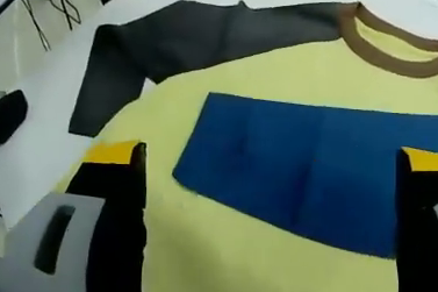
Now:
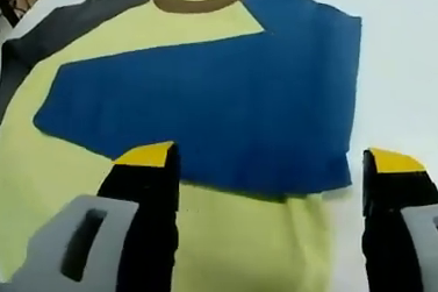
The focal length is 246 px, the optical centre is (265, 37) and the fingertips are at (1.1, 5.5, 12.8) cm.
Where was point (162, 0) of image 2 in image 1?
[357, 44]
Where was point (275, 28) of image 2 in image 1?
out of view
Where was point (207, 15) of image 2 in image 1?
[415, 81]
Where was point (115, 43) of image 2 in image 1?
[300, 87]
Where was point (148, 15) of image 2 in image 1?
[342, 60]
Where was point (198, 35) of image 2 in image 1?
[411, 105]
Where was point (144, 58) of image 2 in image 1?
[350, 122]
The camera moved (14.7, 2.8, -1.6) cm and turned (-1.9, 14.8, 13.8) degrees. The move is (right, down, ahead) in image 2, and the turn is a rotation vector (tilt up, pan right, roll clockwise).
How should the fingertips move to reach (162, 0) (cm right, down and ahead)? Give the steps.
Same point in image 1: (357, 44)
Lens distortion: too large to triangulate
Depth ≈ 26.8 cm
Right of the camera ≈ -12.2 cm
Down from the camera ≈ -4.3 cm
From the fingertips = (right, down, depth) - fingertips = (-12.2, -4.3, 26.8) - (1.1, 5.5, 12.8) = (-13.3, -9.8, 14.0) cm
Between the fingers? no
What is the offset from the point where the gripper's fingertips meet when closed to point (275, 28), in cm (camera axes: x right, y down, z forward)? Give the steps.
Same point in image 1: out of view, so can't triangulate
Depth ≈ 21.5 cm
Right of the camera = (x - centre x) · depth / focal length = (275 - 265) · 21.5 / 246 = 0.9 cm
Down from the camera = (y - centre y) · depth / focal length = (28 - 37) · 21.5 / 246 = -0.8 cm
From the fingertips = (right, down, depth) - fingertips = (0.9, -0.8, 21.5) - (1.1, 5.5, 12.8) = (-0.2, -6.3, 8.7) cm
Between the fingers? no
